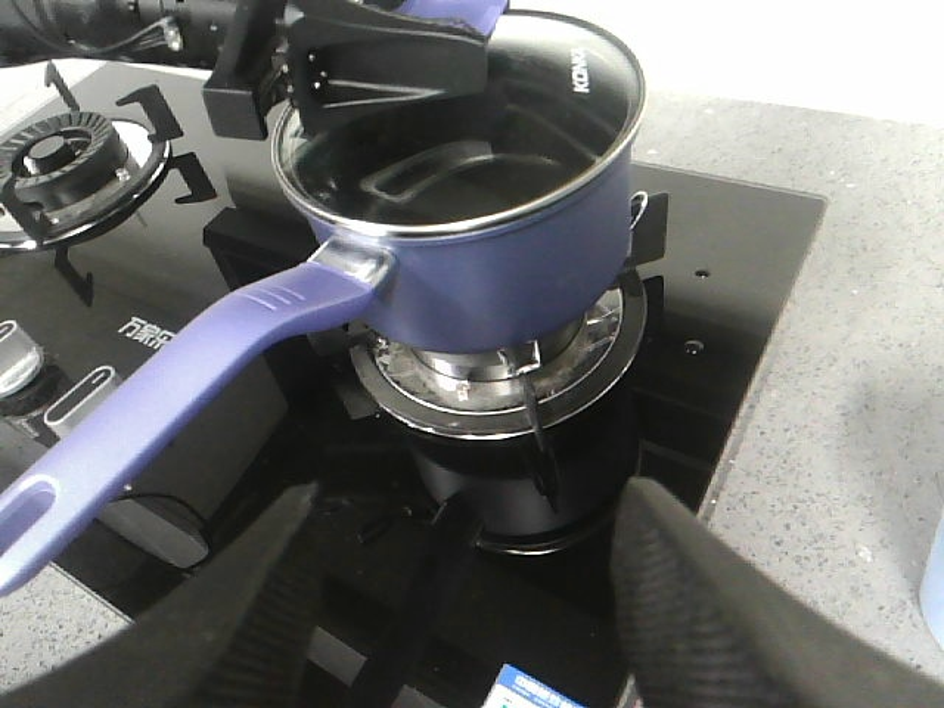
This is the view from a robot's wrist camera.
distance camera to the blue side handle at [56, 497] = 21.5 cm
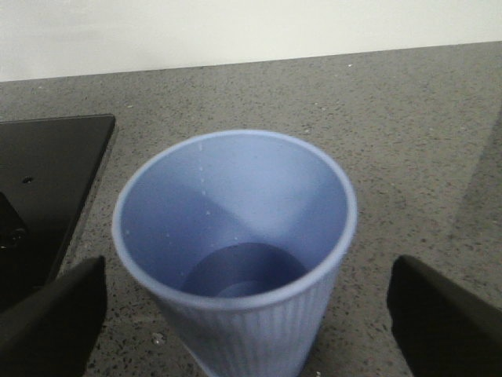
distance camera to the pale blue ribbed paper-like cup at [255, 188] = 17.7 cm
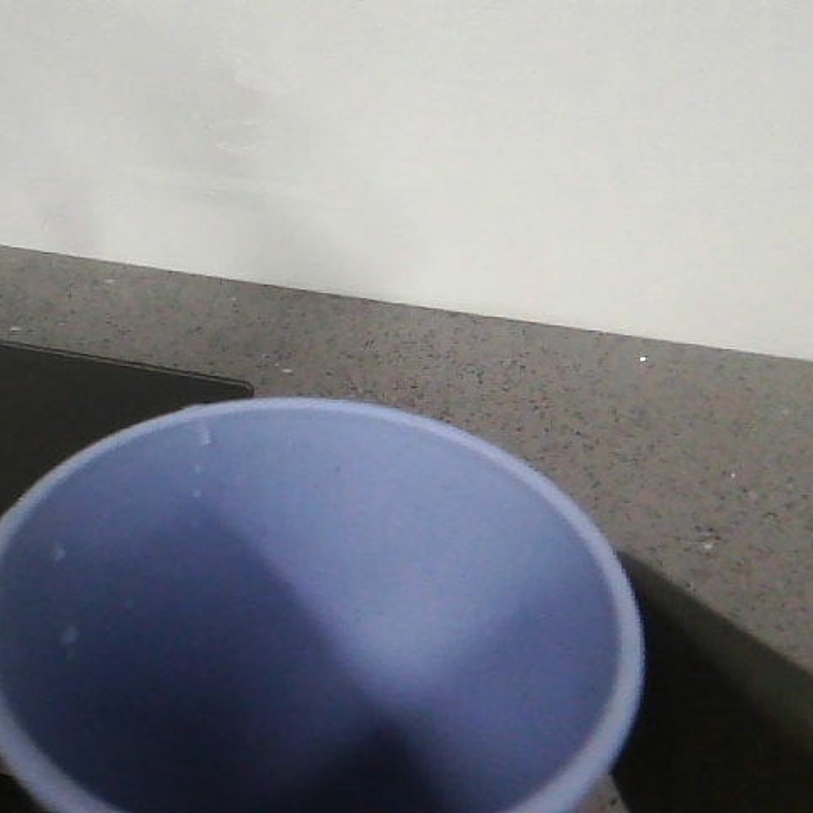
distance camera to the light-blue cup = 16.8 cm
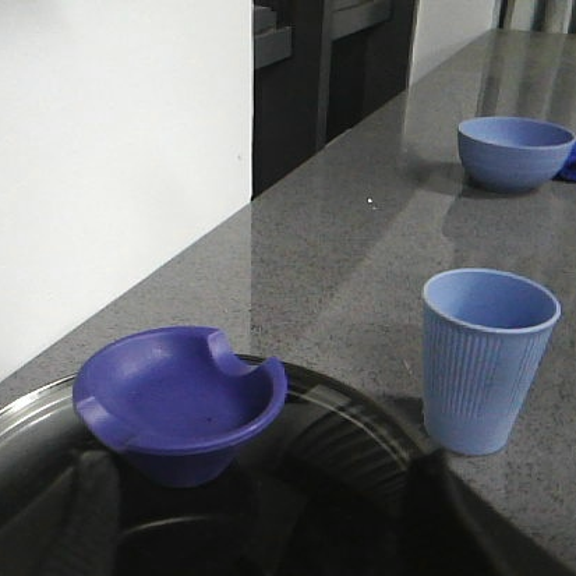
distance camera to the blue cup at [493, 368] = 41.2 cm
